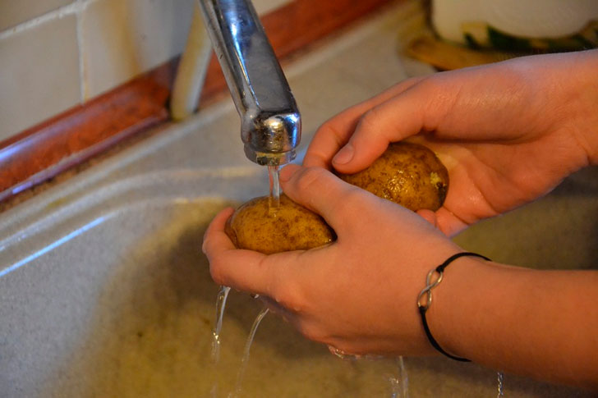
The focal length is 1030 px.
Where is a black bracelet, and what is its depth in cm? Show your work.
Position in the image: (430, 299)
Endpoints: (432, 345), (450, 256)
Apparent span = √((450 − 432)² + (345 − 256)²) = 91 px
Actual span ≈ 5.6 cm
Depth = focal length × actual span ÷ apparent span = 1030 × 5.6 ÷ 91 = 63.4 cm
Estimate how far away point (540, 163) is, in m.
0.777
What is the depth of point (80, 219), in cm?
81.9
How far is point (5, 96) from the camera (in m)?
0.778
